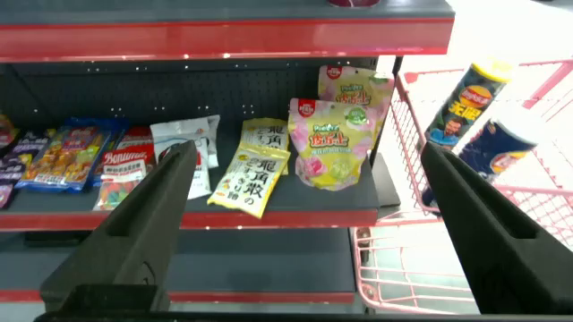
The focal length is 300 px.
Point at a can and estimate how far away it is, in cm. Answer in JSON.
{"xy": [486, 77], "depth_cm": 46.7}
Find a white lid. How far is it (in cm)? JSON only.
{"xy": [516, 119], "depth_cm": 38.3}
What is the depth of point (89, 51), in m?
0.34
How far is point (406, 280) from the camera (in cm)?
105.7
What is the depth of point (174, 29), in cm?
33.2
